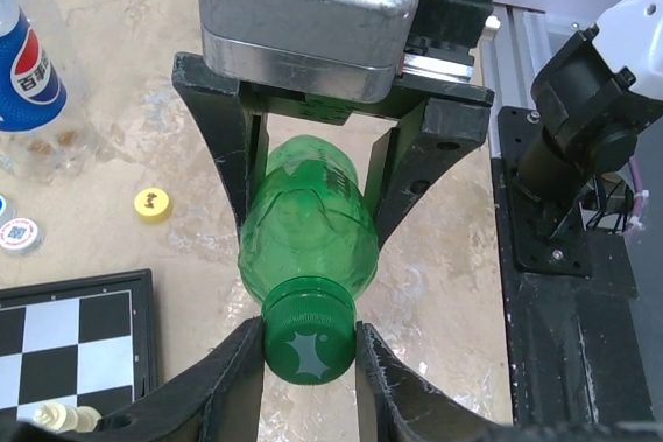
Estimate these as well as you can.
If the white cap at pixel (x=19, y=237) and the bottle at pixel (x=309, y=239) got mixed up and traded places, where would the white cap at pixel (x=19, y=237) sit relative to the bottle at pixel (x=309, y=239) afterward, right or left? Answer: right
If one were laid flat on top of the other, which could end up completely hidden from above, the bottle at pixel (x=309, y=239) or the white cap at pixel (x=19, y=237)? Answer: the white cap
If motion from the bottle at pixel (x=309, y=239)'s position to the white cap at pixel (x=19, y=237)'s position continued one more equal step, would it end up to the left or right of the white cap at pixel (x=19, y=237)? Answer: left
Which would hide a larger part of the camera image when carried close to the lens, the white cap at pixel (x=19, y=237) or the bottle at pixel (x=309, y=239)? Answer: the bottle
